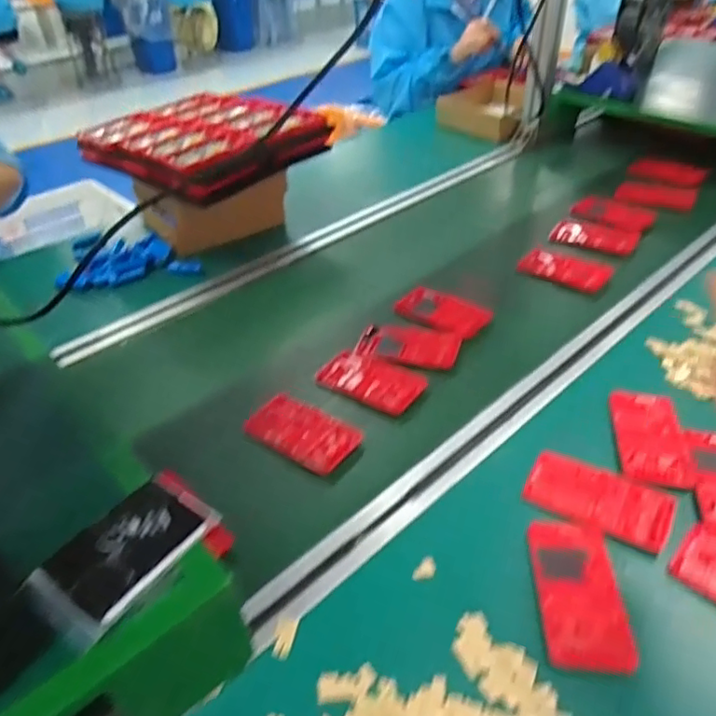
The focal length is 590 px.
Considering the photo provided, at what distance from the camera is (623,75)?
1138mm

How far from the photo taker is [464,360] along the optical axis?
2.265 ft

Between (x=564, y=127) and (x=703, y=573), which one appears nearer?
(x=703, y=573)

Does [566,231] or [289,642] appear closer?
[289,642]

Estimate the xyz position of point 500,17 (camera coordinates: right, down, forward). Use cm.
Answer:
(36.4, -87.1, 150.1)

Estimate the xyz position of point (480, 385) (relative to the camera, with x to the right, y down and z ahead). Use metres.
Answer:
(0.138, 0.031, 0.663)

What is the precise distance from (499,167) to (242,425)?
32.07 inches

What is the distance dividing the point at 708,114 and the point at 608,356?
1863 millimetres

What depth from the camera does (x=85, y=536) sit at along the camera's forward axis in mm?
400

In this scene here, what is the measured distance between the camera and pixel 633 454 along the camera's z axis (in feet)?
1.869

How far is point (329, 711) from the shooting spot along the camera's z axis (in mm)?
412

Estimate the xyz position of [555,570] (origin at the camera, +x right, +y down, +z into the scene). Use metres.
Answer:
(0.161, 0.174, 0.480)

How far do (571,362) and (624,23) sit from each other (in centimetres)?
94.8

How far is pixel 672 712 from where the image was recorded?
1.325 ft

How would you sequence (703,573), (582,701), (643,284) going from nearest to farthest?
1. (582,701)
2. (703,573)
3. (643,284)

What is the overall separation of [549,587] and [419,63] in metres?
1.321

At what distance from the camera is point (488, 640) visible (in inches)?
17.53

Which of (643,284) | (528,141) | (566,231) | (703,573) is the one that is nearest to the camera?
(703,573)

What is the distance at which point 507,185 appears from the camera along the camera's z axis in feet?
3.725

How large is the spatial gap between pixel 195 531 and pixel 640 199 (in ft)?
3.048

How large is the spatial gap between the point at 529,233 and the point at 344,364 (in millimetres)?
433

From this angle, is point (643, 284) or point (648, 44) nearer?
point (643, 284)

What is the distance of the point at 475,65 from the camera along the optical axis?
1435 millimetres
